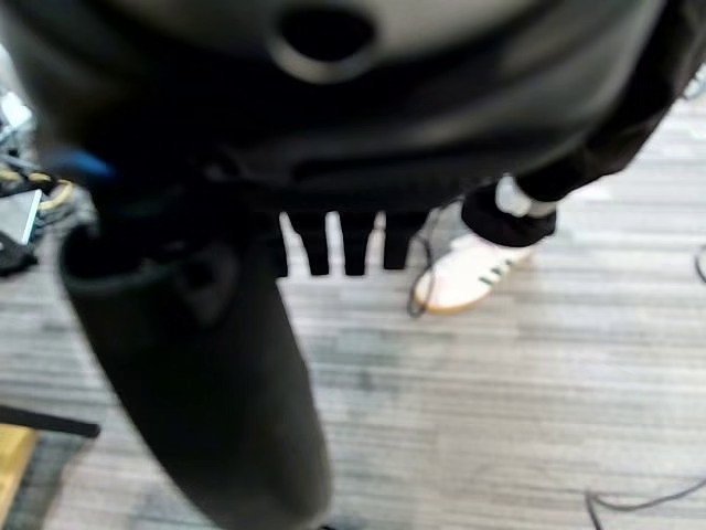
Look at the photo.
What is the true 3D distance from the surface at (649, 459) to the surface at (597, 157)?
About 42.0 centimeters, straight-line.

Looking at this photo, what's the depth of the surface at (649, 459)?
That's 45.0 centimeters.

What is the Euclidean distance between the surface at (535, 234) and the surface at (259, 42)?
About 64.2 centimeters, straight-line.

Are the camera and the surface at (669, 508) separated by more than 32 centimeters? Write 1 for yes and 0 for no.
1

